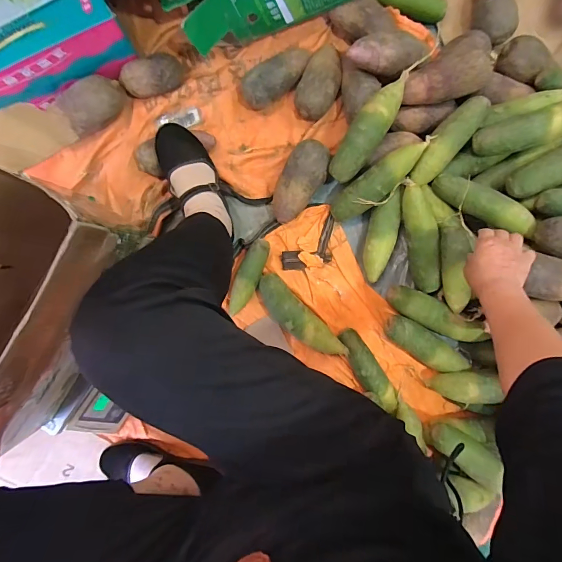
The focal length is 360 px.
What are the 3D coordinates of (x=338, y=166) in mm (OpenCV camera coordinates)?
(105, -205, 624)

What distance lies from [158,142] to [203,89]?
170 mm

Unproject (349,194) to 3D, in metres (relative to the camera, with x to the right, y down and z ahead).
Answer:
(0.129, -0.161, 0.653)

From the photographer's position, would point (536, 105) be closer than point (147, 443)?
Yes

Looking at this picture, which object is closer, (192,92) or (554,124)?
(554,124)

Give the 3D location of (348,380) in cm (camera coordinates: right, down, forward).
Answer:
(13.6, 19.8, 71.1)

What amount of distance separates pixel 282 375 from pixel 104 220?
1.774 ft

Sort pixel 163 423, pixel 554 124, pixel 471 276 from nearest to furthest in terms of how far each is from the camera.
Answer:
pixel 163 423
pixel 471 276
pixel 554 124

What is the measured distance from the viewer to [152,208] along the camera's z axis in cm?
69.1

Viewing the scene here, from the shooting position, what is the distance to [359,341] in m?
0.685

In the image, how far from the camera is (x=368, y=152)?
2.030 ft

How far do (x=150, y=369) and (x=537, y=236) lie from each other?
0.641 meters

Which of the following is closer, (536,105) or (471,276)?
(471,276)

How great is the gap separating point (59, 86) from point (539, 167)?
86.2cm

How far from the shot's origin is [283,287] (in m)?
0.675

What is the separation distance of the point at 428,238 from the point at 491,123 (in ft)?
0.793

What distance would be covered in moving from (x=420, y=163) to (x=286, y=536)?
1.957 ft

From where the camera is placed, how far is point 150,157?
65.5 cm

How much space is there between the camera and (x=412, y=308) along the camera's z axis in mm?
660

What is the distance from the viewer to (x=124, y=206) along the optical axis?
0.689 meters

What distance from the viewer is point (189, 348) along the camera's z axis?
311 millimetres

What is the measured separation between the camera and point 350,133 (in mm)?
603

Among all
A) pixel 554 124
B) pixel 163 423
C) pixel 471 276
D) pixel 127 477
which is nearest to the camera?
pixel 163 423
